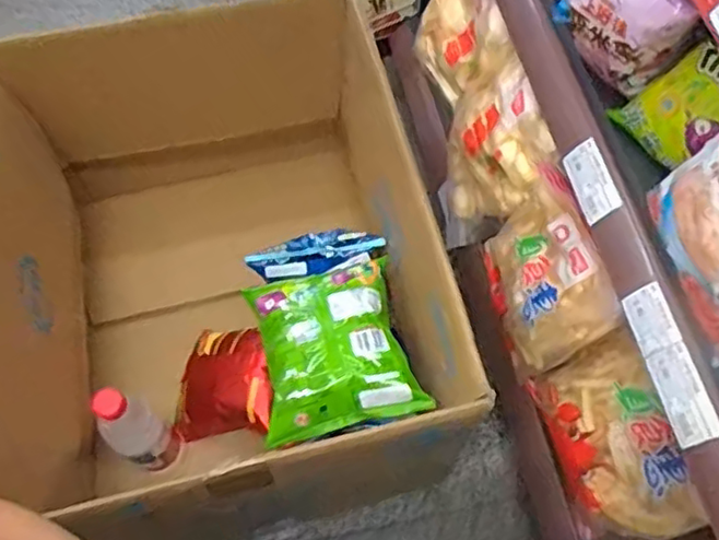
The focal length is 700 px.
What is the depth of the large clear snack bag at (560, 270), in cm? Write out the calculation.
Edges: (541, 164), (614, 329)
Actual size: about 19.3 cm
Size in pixels = sqrt((614 - 541)^2 + (329 - 164)^2) = 180 px
Distance from the camera = focal length * actual size / size in pixels = 700 * 19.3 / 180 = 75.1 cm
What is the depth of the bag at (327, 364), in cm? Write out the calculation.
Edges: (265, 443), (435, 401)
Actual size: about 17.7 cm
Size in pixels = sqrt((435 - 265)^2 + (443 - 401)^2) = 175 px
Distance from the camera = focal length * actual size / size in pixels = 700 * 17.7 / 175 = 70.8 cm
